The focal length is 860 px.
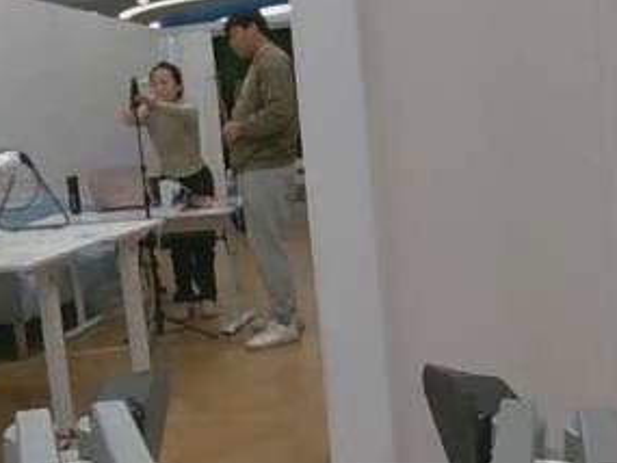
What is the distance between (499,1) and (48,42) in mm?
5096

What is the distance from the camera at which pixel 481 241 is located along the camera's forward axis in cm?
73.0

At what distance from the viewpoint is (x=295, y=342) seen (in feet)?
13.370

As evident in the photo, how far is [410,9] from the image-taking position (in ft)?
2.338

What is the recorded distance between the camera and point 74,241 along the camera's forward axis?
3.139 metres

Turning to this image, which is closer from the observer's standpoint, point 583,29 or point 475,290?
point 583,29

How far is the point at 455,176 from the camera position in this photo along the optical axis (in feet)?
2.382

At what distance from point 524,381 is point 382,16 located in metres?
0.333

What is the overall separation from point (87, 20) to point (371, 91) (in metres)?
5.425

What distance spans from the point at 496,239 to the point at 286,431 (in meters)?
2.441

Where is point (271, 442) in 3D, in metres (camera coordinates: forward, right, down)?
(2.952, -0.130, 0.723)

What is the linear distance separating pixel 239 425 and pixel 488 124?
257.3cm

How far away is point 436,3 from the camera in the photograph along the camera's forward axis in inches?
27.88

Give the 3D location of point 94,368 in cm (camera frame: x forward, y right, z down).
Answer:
(389.0, -98.7, 63.1)

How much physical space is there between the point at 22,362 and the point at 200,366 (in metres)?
0.869

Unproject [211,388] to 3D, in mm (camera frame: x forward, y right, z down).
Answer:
(3546, -408, 650)

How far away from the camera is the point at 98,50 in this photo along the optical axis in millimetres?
5832

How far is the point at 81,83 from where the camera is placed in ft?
18.468

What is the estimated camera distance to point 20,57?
5.068 m
